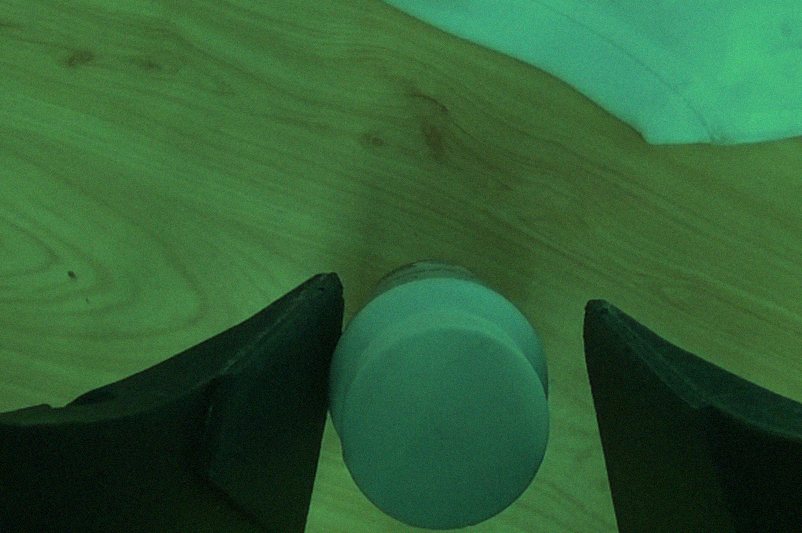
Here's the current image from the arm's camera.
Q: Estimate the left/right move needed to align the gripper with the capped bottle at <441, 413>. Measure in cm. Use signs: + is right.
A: -0.2
